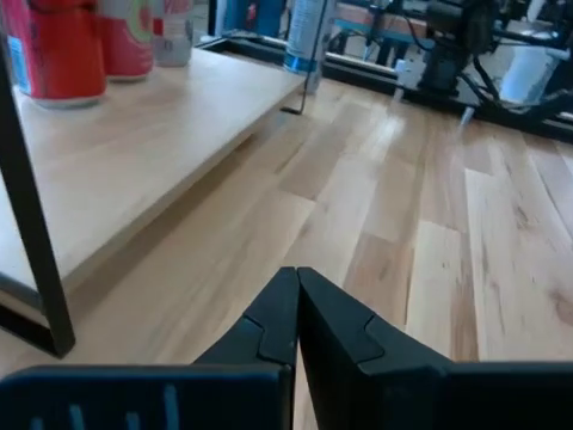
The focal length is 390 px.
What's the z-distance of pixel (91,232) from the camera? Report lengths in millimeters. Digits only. 194
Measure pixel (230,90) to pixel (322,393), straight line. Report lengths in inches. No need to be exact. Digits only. 14
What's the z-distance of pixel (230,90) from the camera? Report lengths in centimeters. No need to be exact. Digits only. 39
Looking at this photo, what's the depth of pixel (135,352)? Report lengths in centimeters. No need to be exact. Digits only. 19
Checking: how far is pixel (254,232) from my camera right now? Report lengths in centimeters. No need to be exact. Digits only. 29
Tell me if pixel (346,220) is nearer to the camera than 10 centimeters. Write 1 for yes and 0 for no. 0
